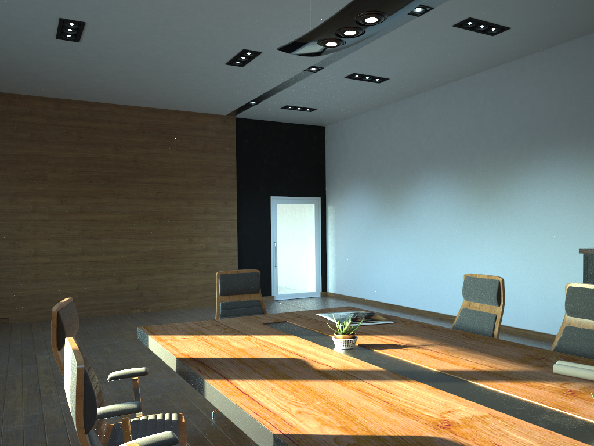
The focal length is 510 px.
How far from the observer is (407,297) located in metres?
8.98

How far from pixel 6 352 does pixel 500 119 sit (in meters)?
7.15

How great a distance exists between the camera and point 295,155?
10886 mm

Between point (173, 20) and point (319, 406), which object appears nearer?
point (319, 406)

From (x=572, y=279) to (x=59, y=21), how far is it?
6.58 m

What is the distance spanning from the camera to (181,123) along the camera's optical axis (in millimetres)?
9605

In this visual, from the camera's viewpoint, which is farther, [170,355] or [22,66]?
[22,66]

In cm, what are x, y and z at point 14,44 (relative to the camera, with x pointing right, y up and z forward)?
(-338, 241, 614)

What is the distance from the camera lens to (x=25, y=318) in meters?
8.42

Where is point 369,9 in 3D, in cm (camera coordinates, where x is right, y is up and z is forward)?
(36, 117, 253)

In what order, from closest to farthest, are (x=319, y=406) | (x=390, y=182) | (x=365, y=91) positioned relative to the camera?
(x=319, y=406) < (x=365, y=91) < (x=390, y=182)

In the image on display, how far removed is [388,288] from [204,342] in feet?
22.2

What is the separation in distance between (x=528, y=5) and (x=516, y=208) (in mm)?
2674

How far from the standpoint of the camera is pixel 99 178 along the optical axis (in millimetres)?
8945

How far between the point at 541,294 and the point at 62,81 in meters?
7.39

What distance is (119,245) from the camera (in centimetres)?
913

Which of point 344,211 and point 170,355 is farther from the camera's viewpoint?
point 344,211

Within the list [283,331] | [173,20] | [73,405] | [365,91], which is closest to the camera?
[73,405]

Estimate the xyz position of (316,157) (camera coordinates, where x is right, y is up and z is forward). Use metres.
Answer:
(0.42, 1.94, 11.13)

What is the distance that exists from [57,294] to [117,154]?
8.54 feet

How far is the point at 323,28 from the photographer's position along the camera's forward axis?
276 centimetres

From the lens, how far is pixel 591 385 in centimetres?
213

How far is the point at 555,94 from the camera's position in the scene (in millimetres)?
6422
